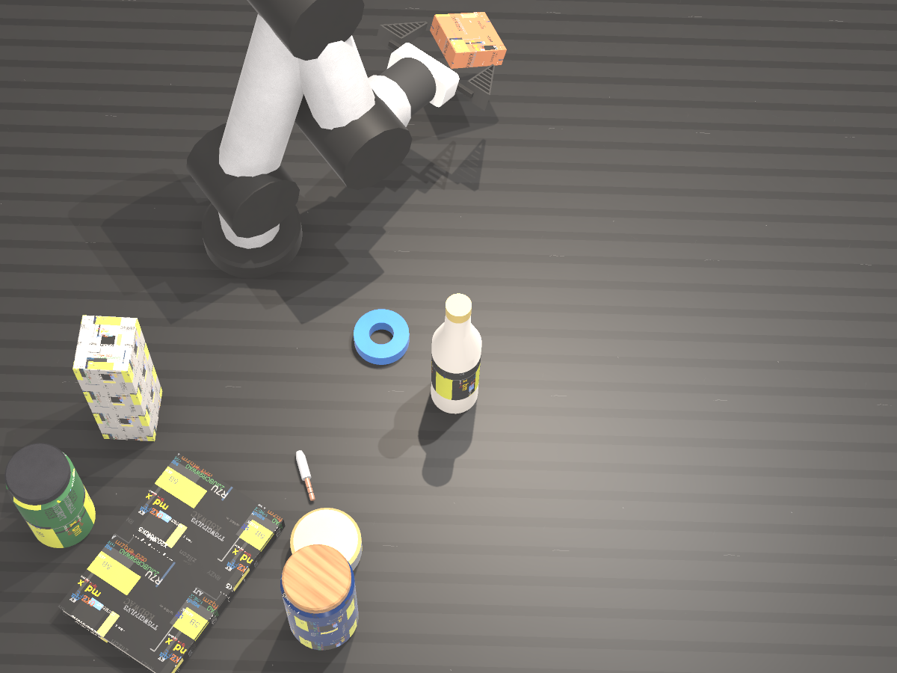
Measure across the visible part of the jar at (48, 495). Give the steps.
True size ~ 7.5 cm
Edge pixels: (19, 511), (80, 479)
Apparent size = sqrt((80 - 19)**2 + (511 - 479)**2) = 69 px
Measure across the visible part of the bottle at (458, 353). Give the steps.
True size ~ 5.9 cm
Edge pixels: (431, 352), (480, 355)
Apparent size = sqrt((480 - 431)**2 + (355 - 352)**2) = 49 px
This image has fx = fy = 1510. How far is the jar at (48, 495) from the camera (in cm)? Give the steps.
Depth = focal length * true size / apparent size = 1510 * 7.5 / 69 = 164.1 cm
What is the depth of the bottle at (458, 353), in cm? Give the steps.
Depth = focal length * true size / apparent size = 1510 * 5.9 / 49 = 181.8 cm
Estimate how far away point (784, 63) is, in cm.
219.0
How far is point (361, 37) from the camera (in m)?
2.198
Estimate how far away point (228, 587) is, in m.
1.785
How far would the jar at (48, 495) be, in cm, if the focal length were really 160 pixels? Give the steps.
Depth = focal length * true size / apparent size = 160 * 7.5 / 69 = 17.4 cm
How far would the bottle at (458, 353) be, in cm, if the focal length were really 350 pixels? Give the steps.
Depth = focal length * true size / apparent size = 350 * 5.9 / 49 = 42.1 cm
